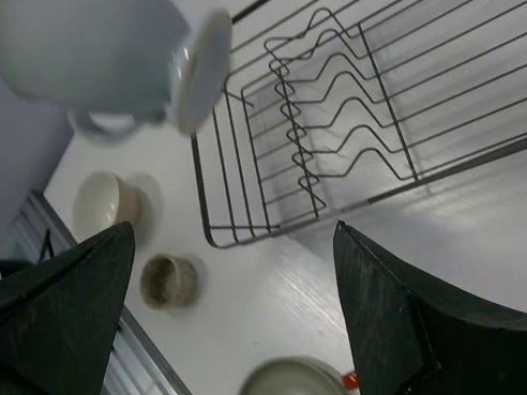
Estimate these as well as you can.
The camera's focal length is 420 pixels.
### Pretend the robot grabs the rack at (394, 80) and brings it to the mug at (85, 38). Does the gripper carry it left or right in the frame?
left

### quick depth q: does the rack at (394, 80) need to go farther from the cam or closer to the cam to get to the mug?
closer

